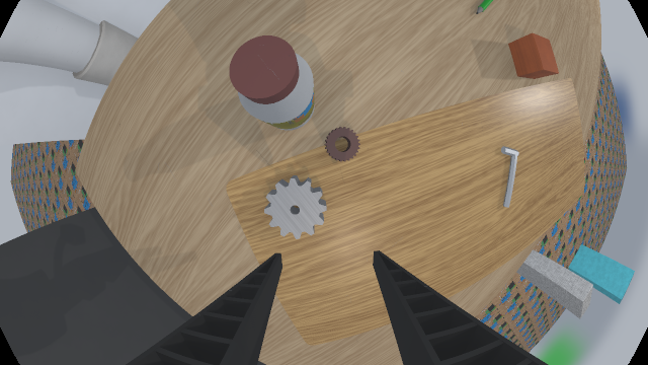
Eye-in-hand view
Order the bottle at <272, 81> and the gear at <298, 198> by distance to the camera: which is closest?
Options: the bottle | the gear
the bottle
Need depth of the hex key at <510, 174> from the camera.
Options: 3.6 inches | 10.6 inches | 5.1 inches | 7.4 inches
7.4 inches
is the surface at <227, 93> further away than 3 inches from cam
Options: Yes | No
Yes
